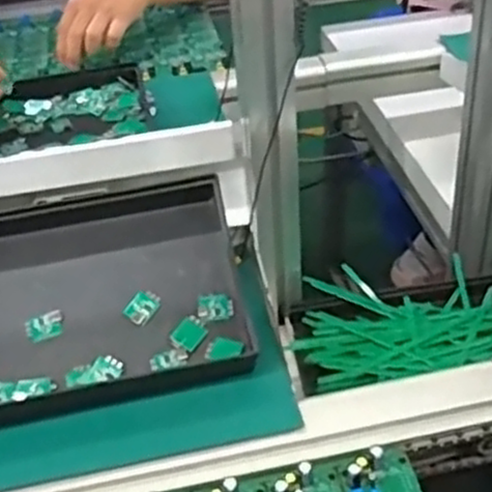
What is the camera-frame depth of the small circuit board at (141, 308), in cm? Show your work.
Opposite edges: (155, 294), (131, 322)
Physical span parallel to the image plane ~ 3.1 cm
Span in the image = sqrt((155 - 131)**2 + (322 - 294)**2) = 37 px
Focal length ~ 750 px
Distance from the camera = focal length * physical span / span in the image = 750 * 3.1 / 37 = 62.8 cm
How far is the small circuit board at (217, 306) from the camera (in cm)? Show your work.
Opposite edges: (197, 308), (233, 308)
Physical span parallel to the image plane ~ 3.1 cm
Span in the image = 233 - 197 = 36 px
Distance from the camera = focal length * physical span / span in the image = 750 * 3.1 / 36 = 64.6 cm
